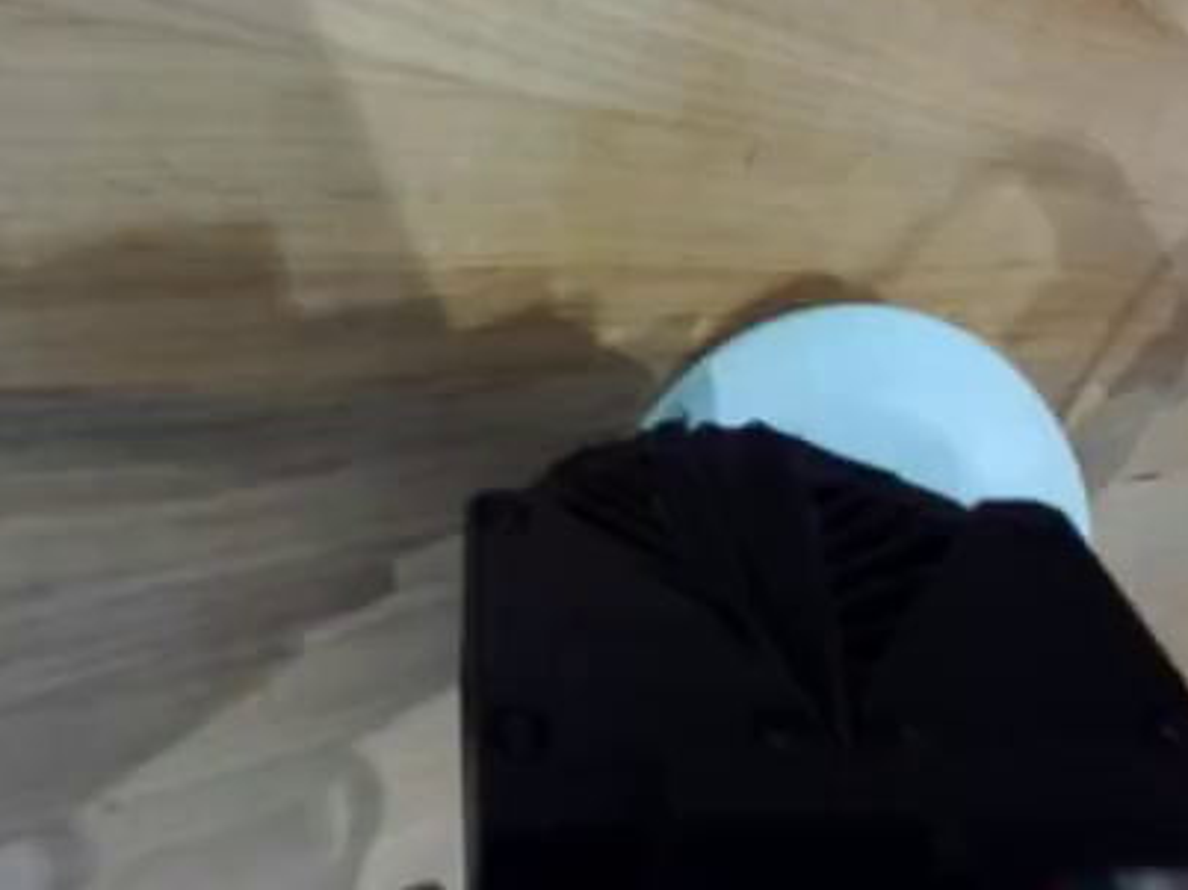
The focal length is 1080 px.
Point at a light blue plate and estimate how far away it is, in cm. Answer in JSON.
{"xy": [876, 382], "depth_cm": 19.0}
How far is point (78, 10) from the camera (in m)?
0.12
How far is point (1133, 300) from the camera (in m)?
0.33
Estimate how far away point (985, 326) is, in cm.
27.5
